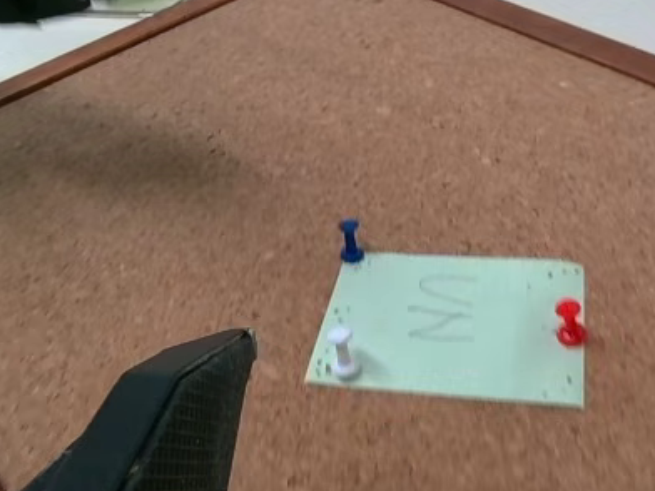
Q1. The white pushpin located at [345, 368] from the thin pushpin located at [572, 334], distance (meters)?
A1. 0.063 m

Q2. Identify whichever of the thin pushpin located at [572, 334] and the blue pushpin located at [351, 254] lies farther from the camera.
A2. the blue pushpin

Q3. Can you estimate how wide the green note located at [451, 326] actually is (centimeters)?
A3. 6.6 cm

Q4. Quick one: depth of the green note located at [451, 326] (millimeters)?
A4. 189 mm

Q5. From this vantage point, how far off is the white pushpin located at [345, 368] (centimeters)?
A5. 17.9 cm

